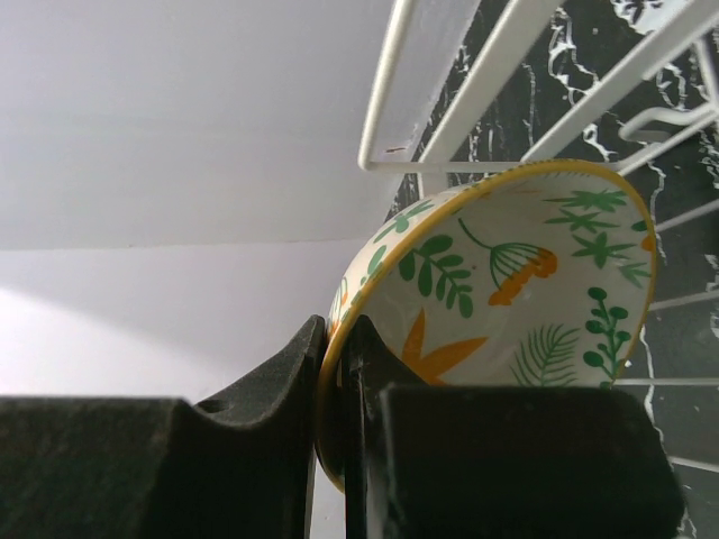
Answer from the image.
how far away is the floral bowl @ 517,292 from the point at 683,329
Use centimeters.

approx. 8.8cm

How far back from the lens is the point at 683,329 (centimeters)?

approx. 19.6cm

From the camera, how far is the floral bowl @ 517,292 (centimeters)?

approx. 17.4cm

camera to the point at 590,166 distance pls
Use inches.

approx. 5.1in

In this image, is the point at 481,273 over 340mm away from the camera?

no

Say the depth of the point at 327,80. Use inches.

approx. 19.6in

